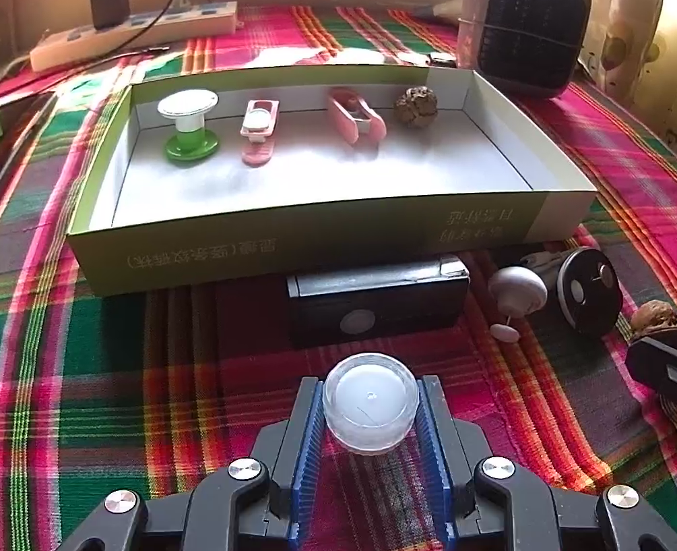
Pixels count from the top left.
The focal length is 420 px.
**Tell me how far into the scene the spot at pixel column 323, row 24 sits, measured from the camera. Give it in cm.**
43.6 cm

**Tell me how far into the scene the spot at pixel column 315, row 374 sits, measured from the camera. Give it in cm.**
14.6 cm

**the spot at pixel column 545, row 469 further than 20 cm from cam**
no

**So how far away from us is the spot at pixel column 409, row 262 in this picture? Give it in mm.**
150 mm

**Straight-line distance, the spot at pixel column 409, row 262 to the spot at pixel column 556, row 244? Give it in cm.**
10.4 cm

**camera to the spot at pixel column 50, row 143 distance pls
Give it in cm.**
23.7 cm

